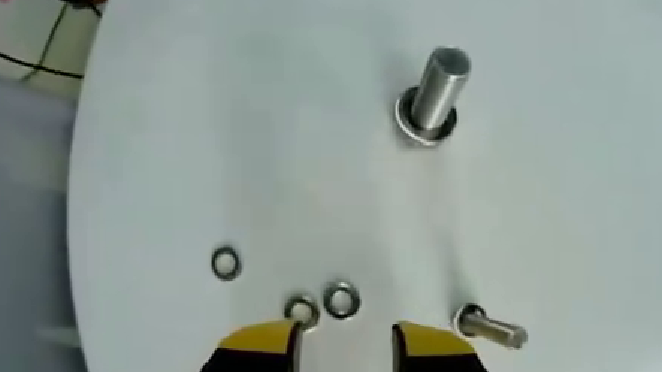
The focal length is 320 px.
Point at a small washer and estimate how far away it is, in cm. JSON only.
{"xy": [336, 289], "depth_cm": 16.0}
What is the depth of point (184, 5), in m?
0.227
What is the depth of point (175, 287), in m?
0.164
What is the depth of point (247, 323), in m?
0.157
